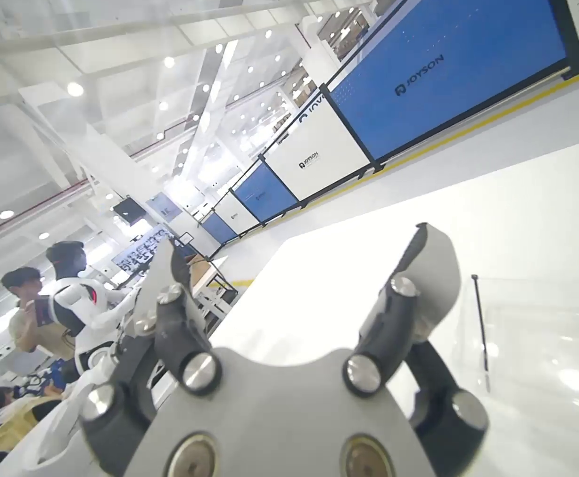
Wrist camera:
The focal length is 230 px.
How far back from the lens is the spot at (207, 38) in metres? 3.8 m
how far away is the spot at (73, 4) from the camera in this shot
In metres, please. 2.6 m
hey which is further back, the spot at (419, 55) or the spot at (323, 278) The spot at (419, 55)
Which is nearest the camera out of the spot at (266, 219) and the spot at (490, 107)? The spot at (490, 107)
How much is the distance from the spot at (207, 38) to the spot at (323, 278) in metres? 5.4 m
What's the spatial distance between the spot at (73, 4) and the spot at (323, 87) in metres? 3.7 m
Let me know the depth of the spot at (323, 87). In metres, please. 2.1 m
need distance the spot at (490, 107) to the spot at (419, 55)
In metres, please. 0.7 m
